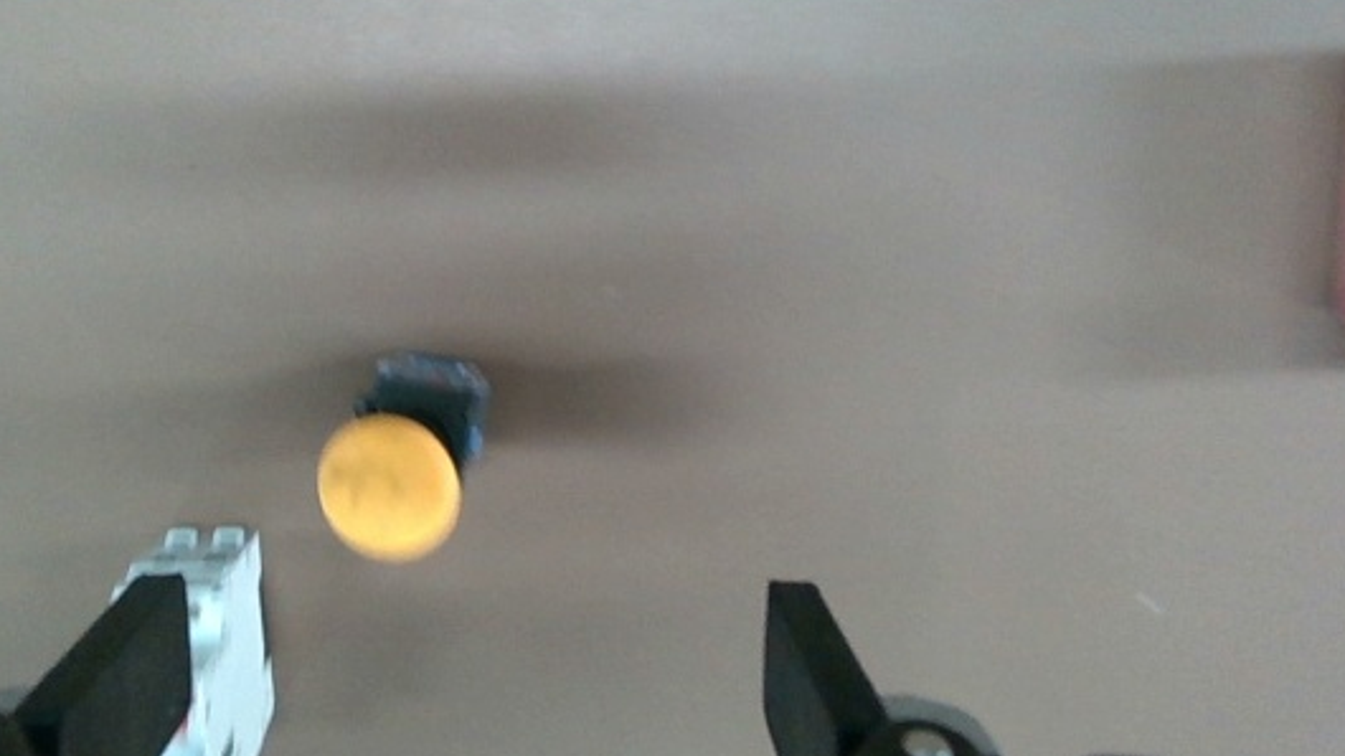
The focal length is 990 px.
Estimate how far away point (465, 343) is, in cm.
34.1
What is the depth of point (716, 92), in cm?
32.5
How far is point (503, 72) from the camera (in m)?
0.324
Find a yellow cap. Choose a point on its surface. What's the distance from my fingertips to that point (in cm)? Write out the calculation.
Where the fingertips would meet: at (487, 607), depth ≈ 16.4 cm
Yellow cap: at (389, 485), depth ≈ 26.7 cm
Ahead = object depth − fingertip depth = 26.7 − 16.4 = 10.3 cm
Right of the fingertips ≈ -3.3 cm
Down from the fingertips ≈ 0.4 cm
Total distance = √(ahead² + right² + down²) = √(10.3² + (-3.3)² + 0.4²) = 10.8 cm
